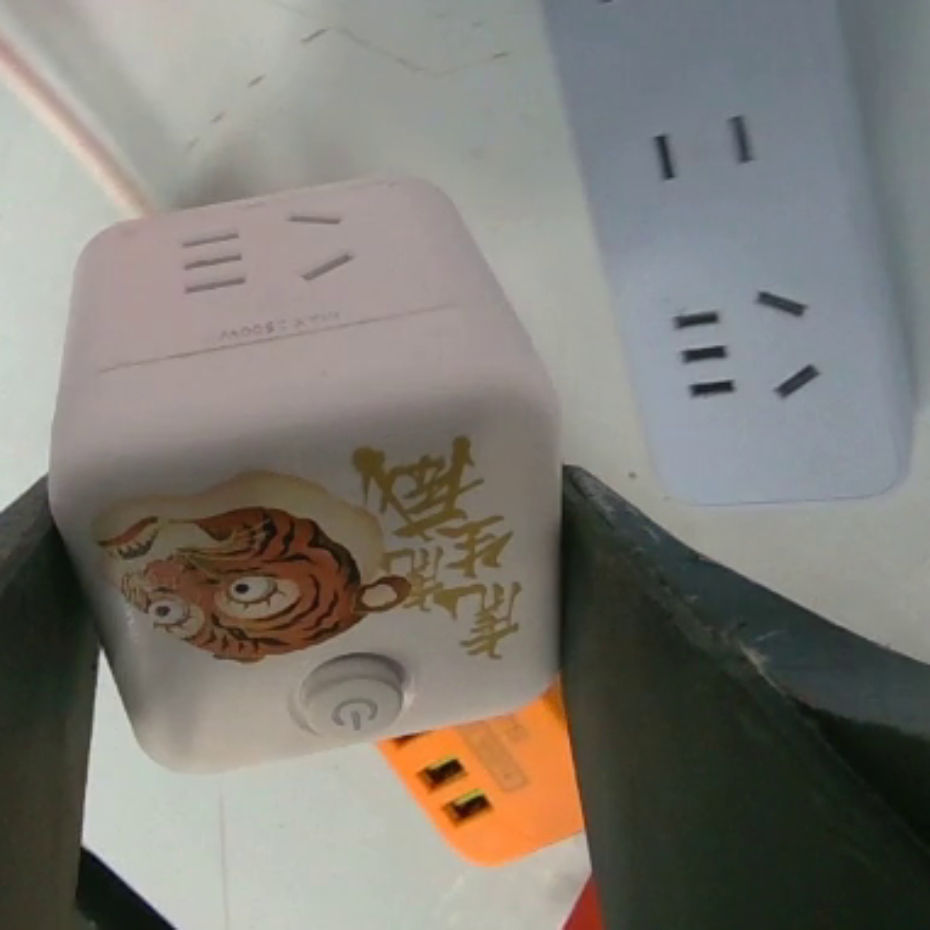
Question: If we cropped this photo down to only its left half, would the white cube adapter at (x=303, y=451) still be in it? Answer in JSON.
Answer: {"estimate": "yes"}

Question: Because of the white cube adapter at (x=303, y=451), which side of the frame is the safe lane, left or right? Answer in JSON.
Answer: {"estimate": "right"}

